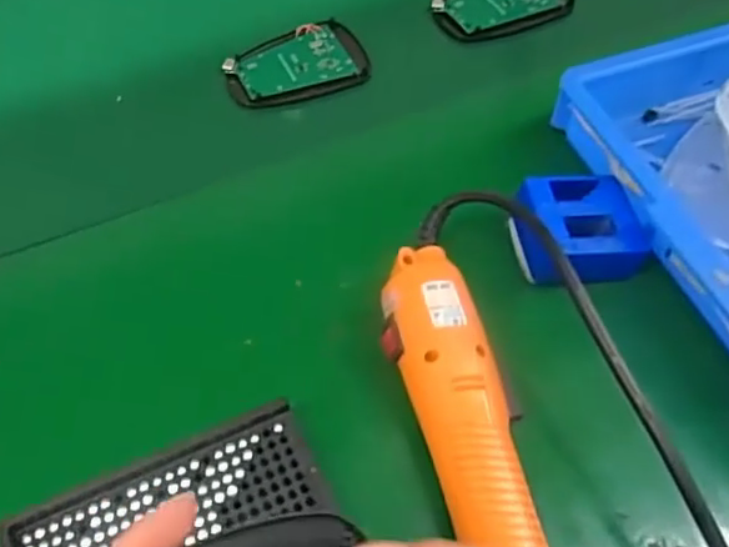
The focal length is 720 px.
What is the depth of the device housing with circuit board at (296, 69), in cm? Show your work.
Edges: (227, 90), (362, 45)
Real span ≈ 10.0 cm
Span in pixels = √((362 − 227)² + (90 − 45)²) = 142 px
Distance from the camera = focal length × real span ÷ span in pixels = 720 × 10.0 ÷ 142 = 50.7 cm
